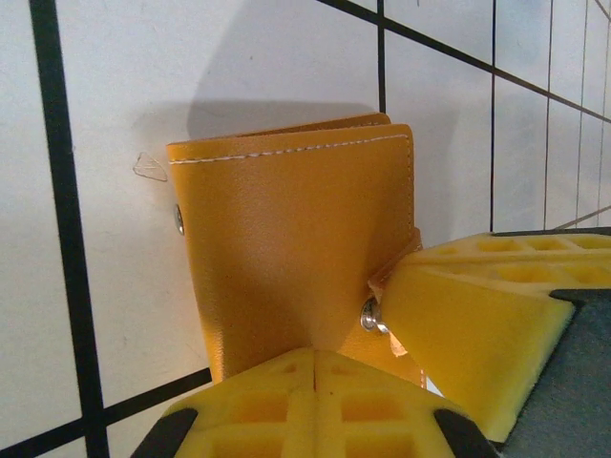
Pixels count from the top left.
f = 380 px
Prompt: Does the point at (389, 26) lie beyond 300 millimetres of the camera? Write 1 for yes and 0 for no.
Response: 0

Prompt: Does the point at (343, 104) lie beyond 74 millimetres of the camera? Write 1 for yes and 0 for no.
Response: 1

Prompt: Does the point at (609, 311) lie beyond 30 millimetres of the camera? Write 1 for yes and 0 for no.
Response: 1

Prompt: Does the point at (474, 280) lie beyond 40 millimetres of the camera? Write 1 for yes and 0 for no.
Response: 1

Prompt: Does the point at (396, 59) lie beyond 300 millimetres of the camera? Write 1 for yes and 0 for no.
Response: 0

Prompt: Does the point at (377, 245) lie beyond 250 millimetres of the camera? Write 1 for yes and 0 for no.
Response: 0

